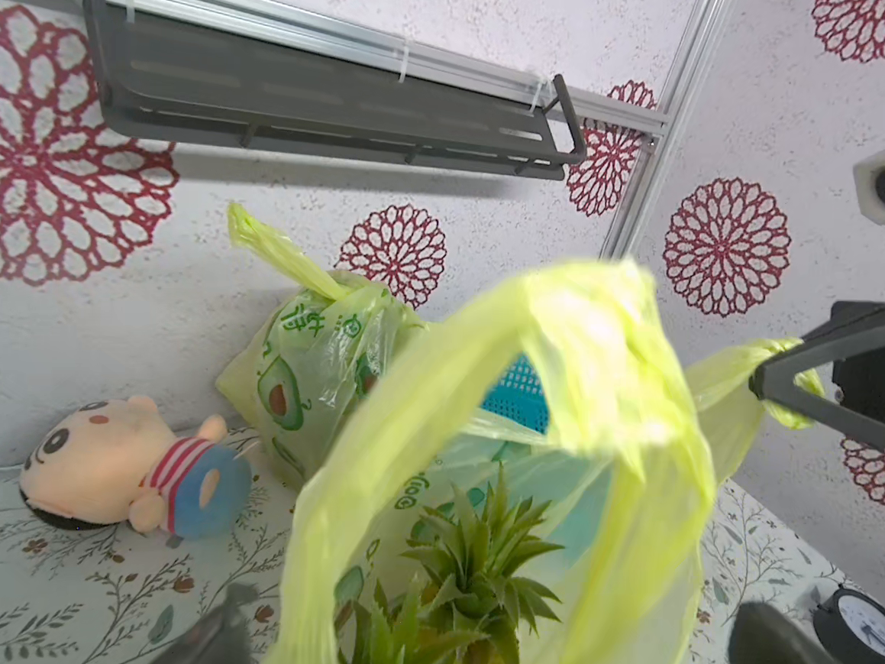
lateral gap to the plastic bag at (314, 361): left: 15.9 cm
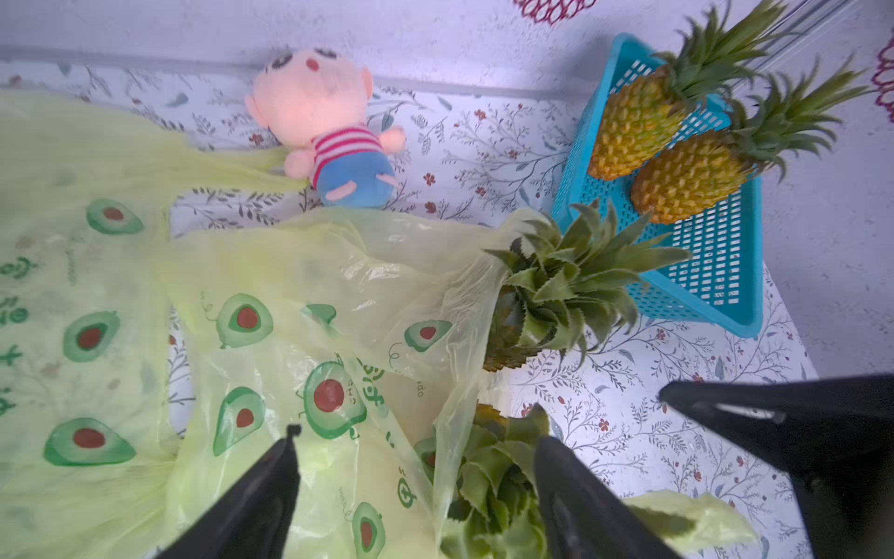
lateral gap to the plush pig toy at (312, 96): left: 10.0 cm
